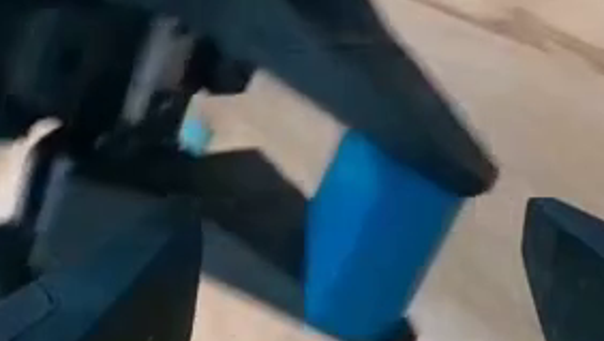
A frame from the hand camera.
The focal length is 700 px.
How far away from the viewer does pixel [262, 228] sit?
Answer:
14.7 cm
In this picture, how far from the camera is pixel [572, 247]?
Answer:
9.4 cm
How far into the scene is pixel [157, 48], counting from the camera?
Answer:
16.0 cm
Report the depth value at pixel [243, 168].
Answer:
17.5 cm
